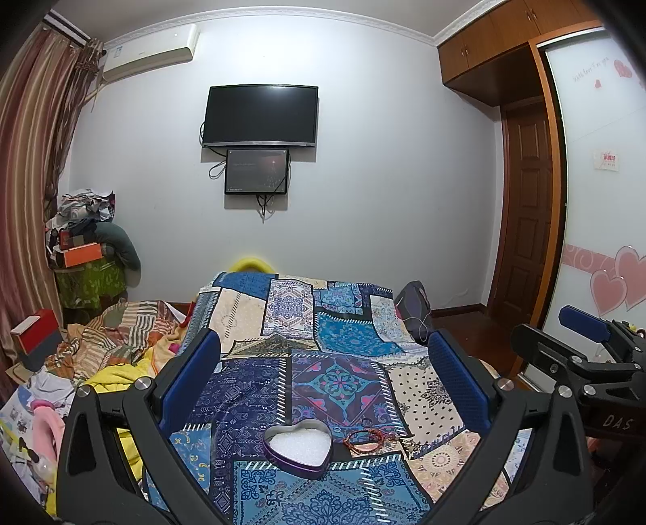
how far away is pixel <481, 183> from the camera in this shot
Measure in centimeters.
Approx. 179.6 centimeters.
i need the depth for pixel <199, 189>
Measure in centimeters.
Approx. 143.6 centimeters.
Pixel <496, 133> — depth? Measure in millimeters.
Approx. 1709 millimeters.
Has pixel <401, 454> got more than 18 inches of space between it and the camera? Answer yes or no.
No.
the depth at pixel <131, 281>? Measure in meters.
Approx. 1.453 meters.
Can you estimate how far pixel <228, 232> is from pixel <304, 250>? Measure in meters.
Approx. 0.527 meters.
